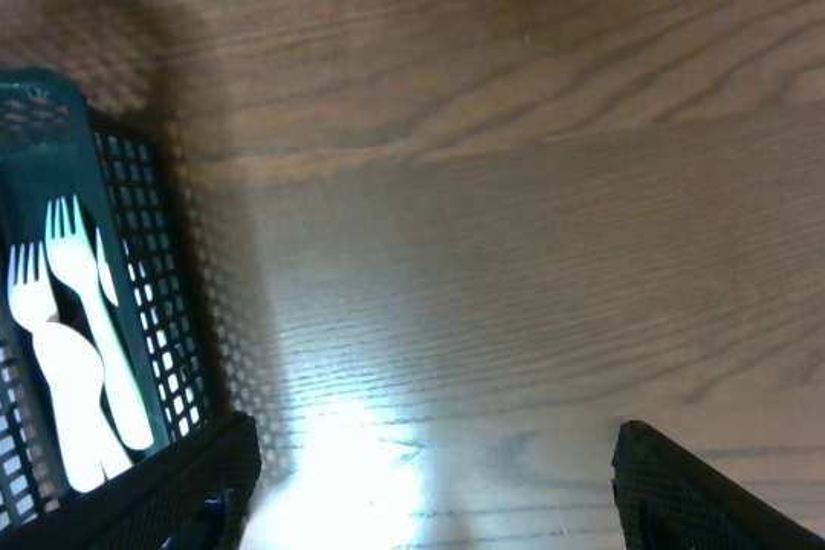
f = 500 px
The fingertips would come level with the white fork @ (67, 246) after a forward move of 19.1 cm.
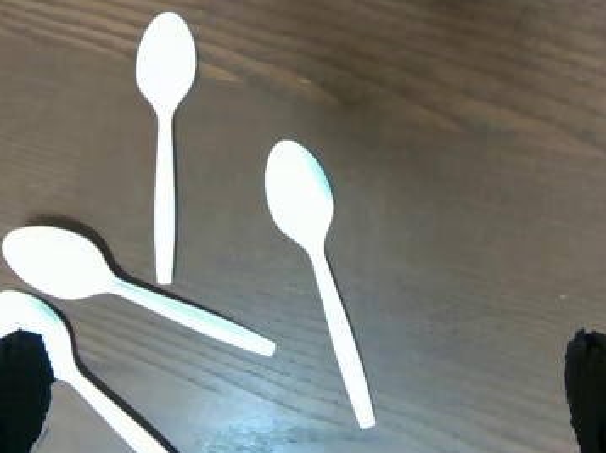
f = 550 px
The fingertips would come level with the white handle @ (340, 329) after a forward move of 17.1 cm.
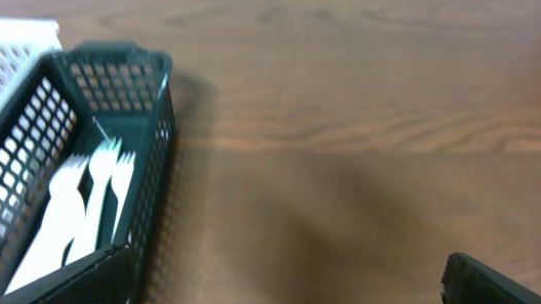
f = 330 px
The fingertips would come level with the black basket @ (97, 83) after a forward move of 26.6 cm.
